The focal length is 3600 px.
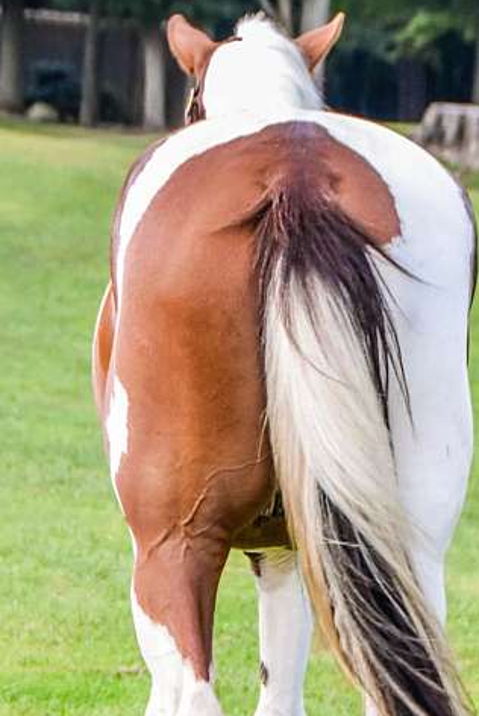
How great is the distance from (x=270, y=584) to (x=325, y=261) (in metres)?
1.82

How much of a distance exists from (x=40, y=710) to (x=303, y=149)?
5.67 meters

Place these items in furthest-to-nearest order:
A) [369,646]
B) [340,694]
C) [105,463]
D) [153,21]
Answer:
1. [153,21]
2. [105,463]
3. [340,694]
4. [369,646]

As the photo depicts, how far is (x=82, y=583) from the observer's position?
56.1ft

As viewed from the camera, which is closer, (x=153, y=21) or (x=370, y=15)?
(x=153, y=21)

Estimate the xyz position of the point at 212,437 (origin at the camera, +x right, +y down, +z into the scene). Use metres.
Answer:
(-0.05, 0.16, 7.34)

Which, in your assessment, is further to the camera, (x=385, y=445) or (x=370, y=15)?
(x=370, y=15)

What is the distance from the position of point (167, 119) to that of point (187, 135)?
5876 cm

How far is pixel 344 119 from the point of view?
8.00 meters

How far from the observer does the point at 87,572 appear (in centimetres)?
1754

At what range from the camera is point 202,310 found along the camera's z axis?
24.1ft

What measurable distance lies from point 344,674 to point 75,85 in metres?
63.5

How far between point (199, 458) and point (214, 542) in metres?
0.18

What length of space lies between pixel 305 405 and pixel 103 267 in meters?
28.0

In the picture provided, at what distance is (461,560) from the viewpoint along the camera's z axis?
782 inches

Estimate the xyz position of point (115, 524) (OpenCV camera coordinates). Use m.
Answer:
(-0.68, 0.91, 19.81)

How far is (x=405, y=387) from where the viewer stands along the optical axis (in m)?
7.40

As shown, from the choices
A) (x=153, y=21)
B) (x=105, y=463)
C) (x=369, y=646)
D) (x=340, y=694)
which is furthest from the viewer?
(x=153, y=21)

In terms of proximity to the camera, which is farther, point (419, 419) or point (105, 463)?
point (105, 463)

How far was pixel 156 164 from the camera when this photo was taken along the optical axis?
25.5ft

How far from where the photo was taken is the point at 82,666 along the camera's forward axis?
14224mm

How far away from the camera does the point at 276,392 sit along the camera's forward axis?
713 centimetres

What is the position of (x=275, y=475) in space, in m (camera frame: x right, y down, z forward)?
(0.07, 0.24, 7.37)
